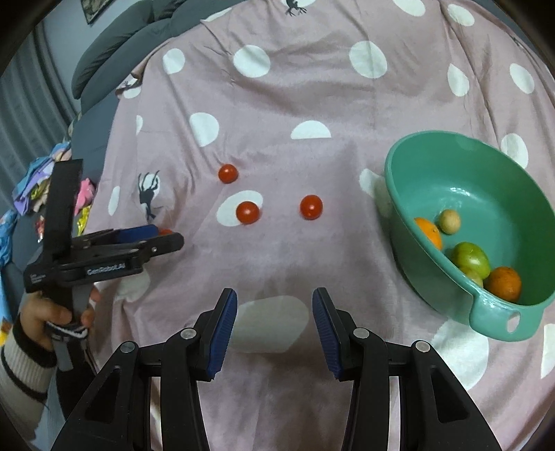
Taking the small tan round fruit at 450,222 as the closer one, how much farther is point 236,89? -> about 16.3 cm
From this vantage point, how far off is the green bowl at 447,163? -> about 17.8 cm
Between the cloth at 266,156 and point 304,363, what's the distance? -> about 29.2 cm
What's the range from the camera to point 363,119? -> about 30.9 cm
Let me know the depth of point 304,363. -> about 12.3 cm
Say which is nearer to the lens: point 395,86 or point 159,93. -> point 395,86
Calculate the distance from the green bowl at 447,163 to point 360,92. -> about 19.8 cm
